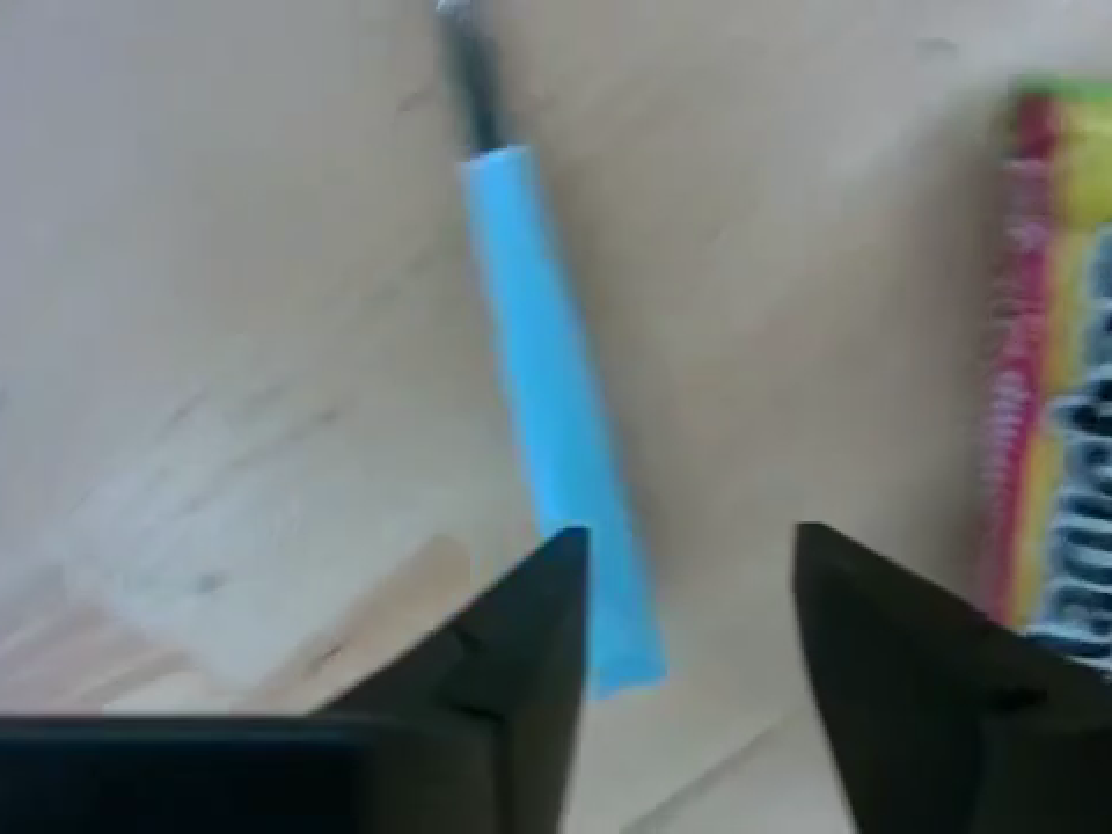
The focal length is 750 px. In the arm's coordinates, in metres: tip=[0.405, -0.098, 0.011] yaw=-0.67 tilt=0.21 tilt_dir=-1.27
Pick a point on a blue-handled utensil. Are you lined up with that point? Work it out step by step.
Blue-handled utensil: pixel (550, 452)
Where the gripper would land: (658, 470)
Offset right in the picture ≈ -0.019 m
Offset up in the picture ≈ 0.013 m
Picture right, in the arm's axes = (cos(yaw), sin(yaw)) = (cos(-0.67), sin(-0.67)) = (0.784, -0.621)
Picture up, in the arm's axes = (-sin(yaw), cos(yaw)) = (0.621, 0.784)
Move = offset right × picture right + offset up × picture up = -0.019 × (0.784, -0.621) + 0.013 × (0.621, 0.784) = (-0.007, 0.022) m
New position = tip + move = (0.405, -0.098) + (-0.007, 0.022) = (0.398, -0.076) m
Distance to move = √((-0.007)² + 0.022²) = 0.023 m
Lined up (within 0.02 m)? 0.023 ≥ 0.02, so no
